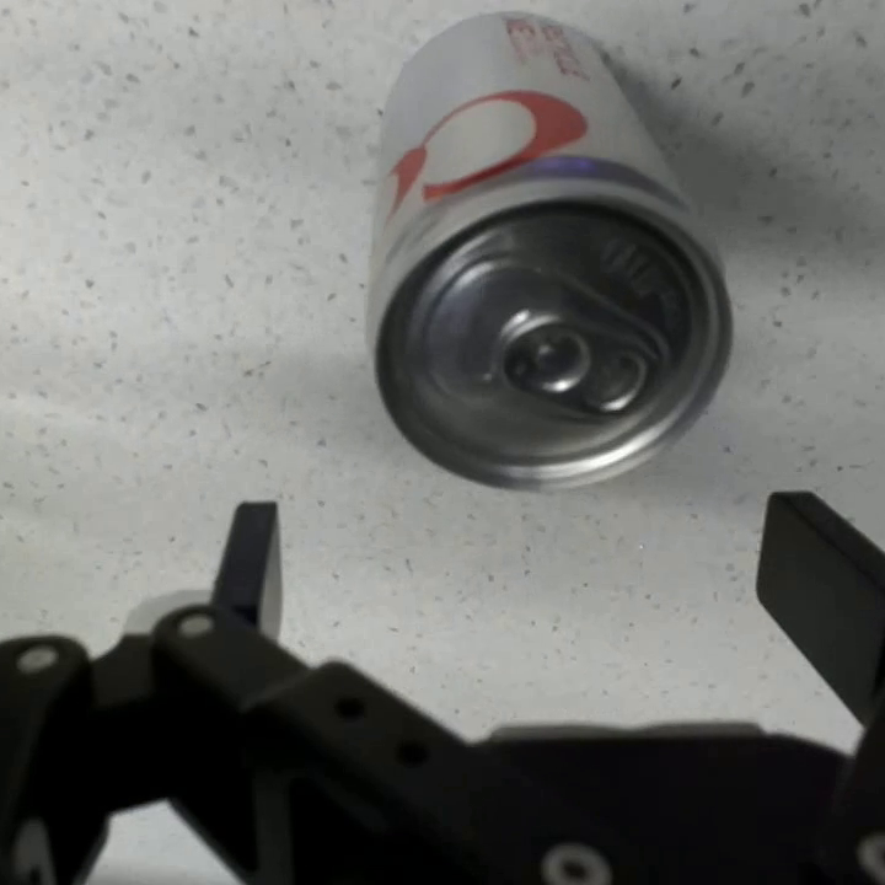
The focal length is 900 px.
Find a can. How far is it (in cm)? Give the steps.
Pixel: (548, 311)
Edge pixels: (369, 344), (671, 174)
Size in the image = √((671 - 369)² + (344 - 174)²) = 347 px
Physical size ≈ 5.1 cm
Depth = focal length · physical size / size in the image = 900 · 5.1 / 347 = 13.2 cm
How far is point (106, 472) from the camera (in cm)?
29.4
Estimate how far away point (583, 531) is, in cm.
29.9
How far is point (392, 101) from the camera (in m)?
0.202
